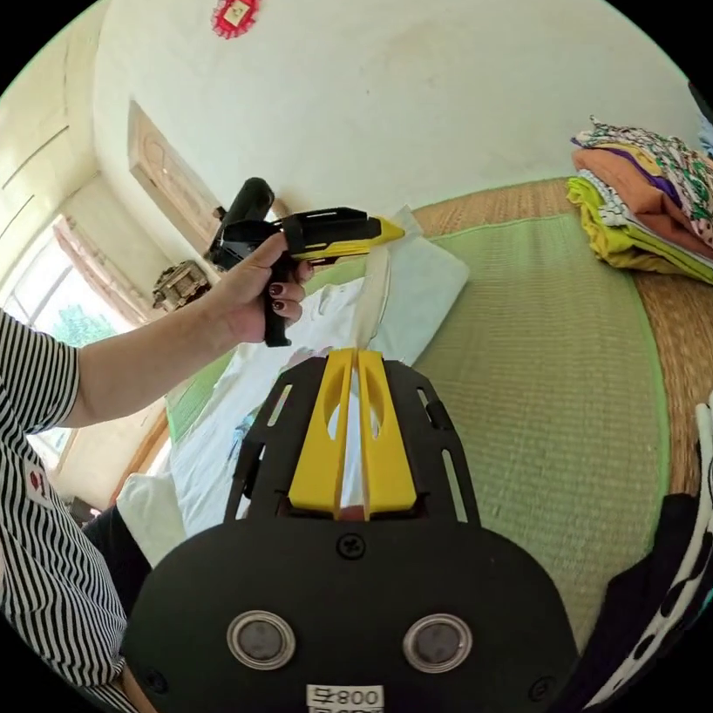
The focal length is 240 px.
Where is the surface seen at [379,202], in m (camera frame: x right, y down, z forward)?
(0.084, -0.552, 0.773)

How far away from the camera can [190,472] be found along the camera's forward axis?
0.409m

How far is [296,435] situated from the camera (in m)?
0.075

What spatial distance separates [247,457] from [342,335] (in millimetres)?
382

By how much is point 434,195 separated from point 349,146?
13.20 inches

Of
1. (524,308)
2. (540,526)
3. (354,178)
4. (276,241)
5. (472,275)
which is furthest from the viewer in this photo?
(354,178)

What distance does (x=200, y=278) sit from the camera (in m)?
2.172

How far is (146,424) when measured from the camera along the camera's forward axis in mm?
2479

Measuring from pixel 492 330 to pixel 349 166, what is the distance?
80.6cm

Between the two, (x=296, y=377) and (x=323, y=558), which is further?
(x=296, y=377)

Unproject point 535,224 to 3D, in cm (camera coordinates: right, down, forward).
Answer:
(33.2, -24.3, 33.9)

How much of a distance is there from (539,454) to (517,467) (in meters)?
0.022

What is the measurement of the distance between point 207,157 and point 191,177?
0.447m

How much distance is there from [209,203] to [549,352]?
6.671ft

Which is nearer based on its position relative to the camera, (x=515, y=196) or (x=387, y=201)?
(x=515, y=196)

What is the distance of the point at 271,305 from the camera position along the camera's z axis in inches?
8.48

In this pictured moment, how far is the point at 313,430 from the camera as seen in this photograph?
0.077 m

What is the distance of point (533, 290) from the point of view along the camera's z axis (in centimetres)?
26.0

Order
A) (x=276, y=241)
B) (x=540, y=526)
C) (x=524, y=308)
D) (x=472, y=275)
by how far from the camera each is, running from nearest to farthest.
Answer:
(x=540, y=526) < (x=276, y=241) < (x=524, y=308) < (x=472, y=275)

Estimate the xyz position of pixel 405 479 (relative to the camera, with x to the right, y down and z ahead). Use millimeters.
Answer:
(14, 35, 64)

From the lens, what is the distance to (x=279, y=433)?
7.5 cm

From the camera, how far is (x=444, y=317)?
0.323 meters

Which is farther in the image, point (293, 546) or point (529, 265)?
point (529, 265)
